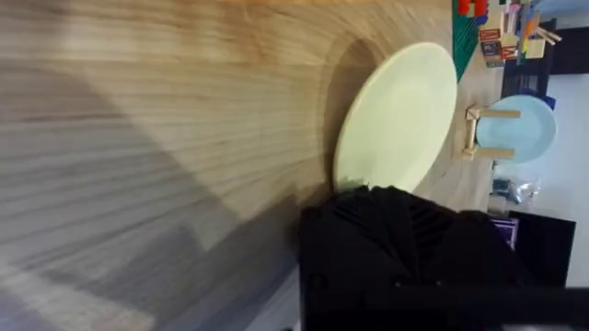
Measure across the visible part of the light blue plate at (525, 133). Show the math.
Physical size ≈ 11.4 cm
Edge pixels: (492, 104), (543, 153)
Size in the image = √((543 − 492)² + (153 − 104)²) = 71 px
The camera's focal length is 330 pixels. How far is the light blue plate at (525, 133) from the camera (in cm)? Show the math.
Distance = focal length × physical size ÷ size in the image = 330 × 11.4 ÷ 71 = 53.0 cm
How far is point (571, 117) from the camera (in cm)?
209.8
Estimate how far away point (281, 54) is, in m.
0.142
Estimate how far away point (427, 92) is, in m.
0.201
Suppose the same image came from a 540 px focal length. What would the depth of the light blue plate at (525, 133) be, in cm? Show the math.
Distance = focal length × physical size ÷ size in the image = 540 × 11.4 ÷ 71 = 86.7 cm
